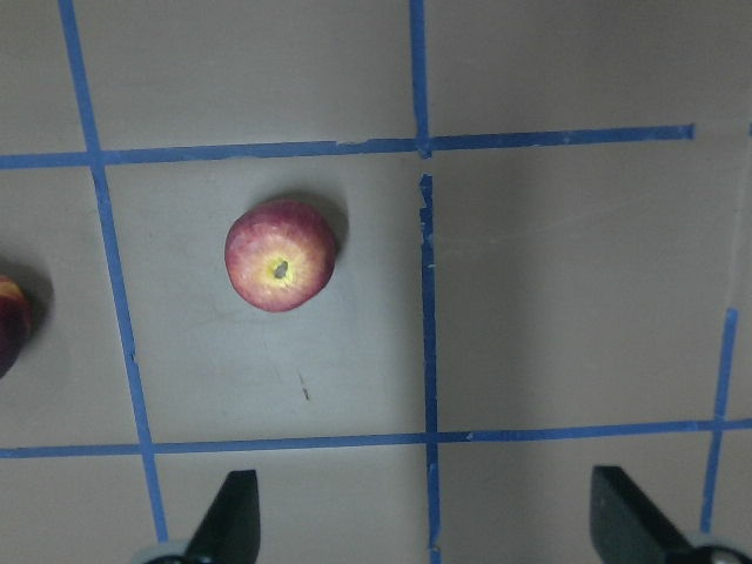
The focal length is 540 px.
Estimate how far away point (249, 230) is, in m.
0.349
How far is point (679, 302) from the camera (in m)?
0.428
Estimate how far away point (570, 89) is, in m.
0.385
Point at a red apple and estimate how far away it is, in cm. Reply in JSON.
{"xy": [280, 247], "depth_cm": 34.9}
